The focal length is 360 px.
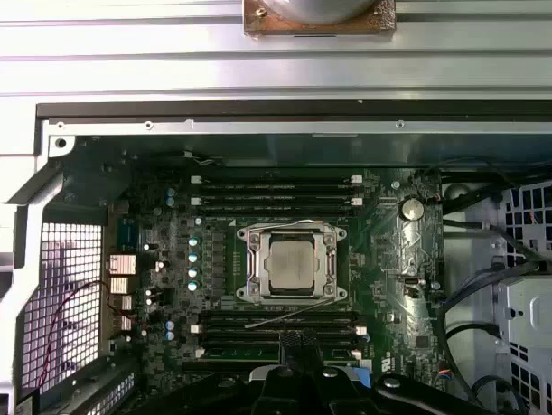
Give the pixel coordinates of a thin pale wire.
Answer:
(273, 320)

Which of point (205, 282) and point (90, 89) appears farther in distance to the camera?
point (205, 282)

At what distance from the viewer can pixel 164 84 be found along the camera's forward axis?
8.51 inches

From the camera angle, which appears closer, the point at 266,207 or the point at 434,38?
the point at 434,38

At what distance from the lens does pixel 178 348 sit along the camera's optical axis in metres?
0.330

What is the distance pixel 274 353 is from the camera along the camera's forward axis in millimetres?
324

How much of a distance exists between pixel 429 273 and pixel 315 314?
11.3 centimetres

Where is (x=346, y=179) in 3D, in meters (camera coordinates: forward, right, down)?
(0.332, 0.065, -0.026)

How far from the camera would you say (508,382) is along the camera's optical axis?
0.650ft

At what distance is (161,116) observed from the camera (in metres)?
0.215

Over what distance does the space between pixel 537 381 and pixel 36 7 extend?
0.365 m

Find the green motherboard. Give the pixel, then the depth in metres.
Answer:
[389, 259], 0.334 metres

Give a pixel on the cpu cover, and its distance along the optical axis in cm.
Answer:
(253, 263), 33.3 cm

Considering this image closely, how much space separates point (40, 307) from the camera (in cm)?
21.6

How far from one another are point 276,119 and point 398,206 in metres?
0.177

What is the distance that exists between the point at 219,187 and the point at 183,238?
0.059m

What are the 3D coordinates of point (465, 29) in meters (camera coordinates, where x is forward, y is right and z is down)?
(0.218, 0.117, -0.110)

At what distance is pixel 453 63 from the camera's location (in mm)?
216

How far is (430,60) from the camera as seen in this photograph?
217 mm

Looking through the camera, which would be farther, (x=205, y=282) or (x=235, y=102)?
(x=205, y=282)
